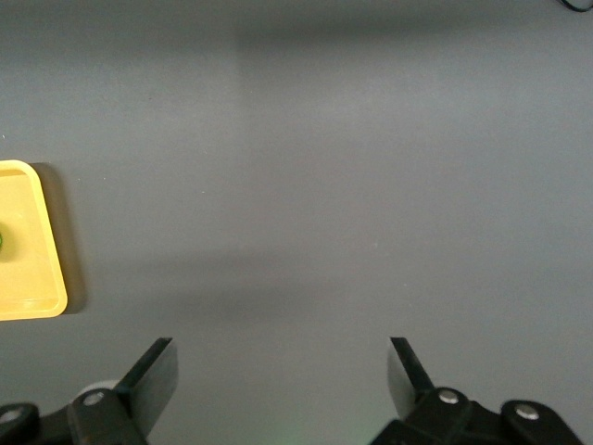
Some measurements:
pixel of the tray = <37, 279>
the surface at <341, 384> observed depth (mm) = 632
the surface at <115, 152> to the surface at <408, 405> depth separation (mm) = 445
